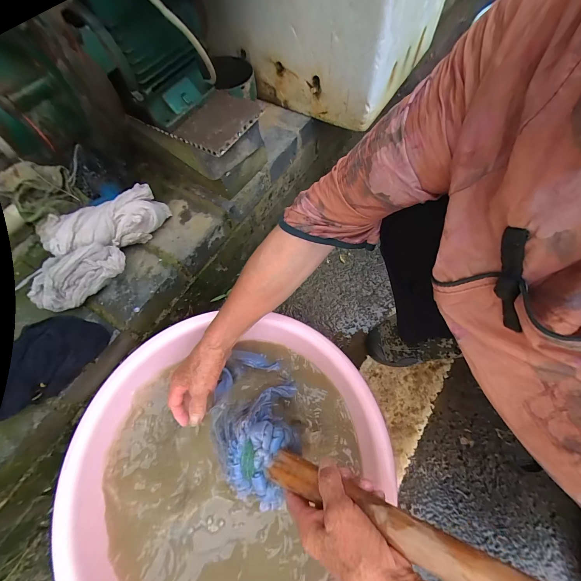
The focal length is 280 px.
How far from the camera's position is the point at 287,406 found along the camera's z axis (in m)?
0.449

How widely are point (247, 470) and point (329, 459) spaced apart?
14.4 centimetres

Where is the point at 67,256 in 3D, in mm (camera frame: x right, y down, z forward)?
(-310, -47, 382)

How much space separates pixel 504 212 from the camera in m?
0.170

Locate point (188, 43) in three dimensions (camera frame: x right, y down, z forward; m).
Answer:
(-0.134, -0.326, 0.363)

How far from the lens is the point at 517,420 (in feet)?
0.674

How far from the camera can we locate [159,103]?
392 millimetres

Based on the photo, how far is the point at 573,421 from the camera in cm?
18.2

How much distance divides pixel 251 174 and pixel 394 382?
0.489 m

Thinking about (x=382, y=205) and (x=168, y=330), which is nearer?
(x=382, y=205)

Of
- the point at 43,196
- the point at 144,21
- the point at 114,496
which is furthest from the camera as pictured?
the point at 43,196

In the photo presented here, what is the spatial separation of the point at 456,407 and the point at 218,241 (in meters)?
0.551

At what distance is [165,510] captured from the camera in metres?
0.391

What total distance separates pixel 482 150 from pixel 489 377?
0.171 meters

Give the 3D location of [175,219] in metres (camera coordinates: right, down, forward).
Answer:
(-0.202, -0.124, 0.483)

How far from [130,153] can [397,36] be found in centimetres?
52.6

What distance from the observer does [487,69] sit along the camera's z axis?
15.6 centimetres

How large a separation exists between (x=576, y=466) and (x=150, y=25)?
1.944ft

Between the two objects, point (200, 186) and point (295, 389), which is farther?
point (200, 186)

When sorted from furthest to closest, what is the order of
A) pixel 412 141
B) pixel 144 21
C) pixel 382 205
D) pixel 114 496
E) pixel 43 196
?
pixel 43 196, pixel 114 496, pixel 144 21, pixel 382 205, pixel 412 141

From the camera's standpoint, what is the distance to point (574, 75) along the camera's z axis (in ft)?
0.417

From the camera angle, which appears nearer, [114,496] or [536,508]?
[114,496]

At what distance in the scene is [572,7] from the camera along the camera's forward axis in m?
0.127
